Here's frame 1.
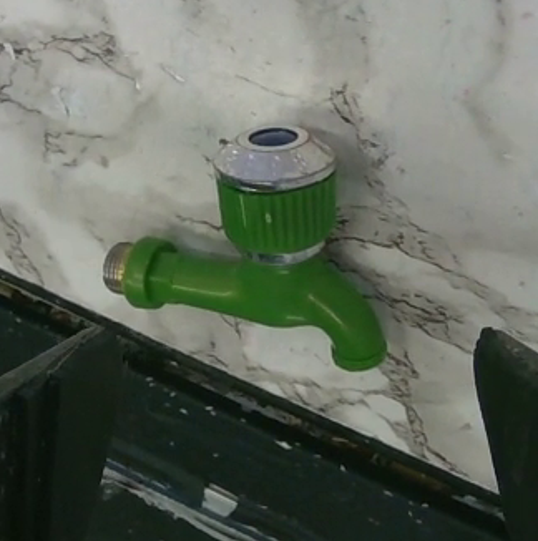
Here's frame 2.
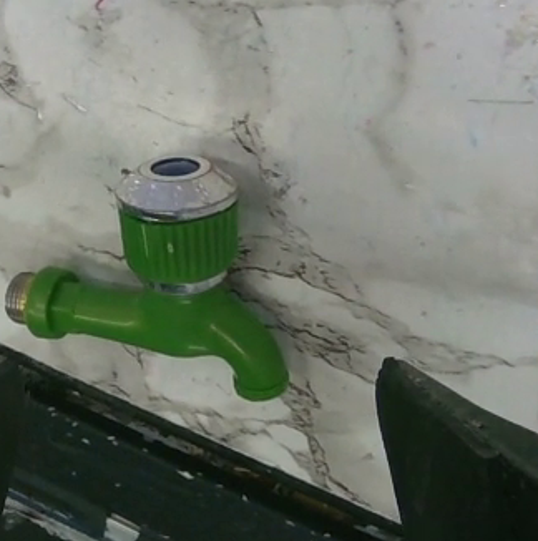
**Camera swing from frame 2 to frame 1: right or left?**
left

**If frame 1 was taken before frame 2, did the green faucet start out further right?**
yes

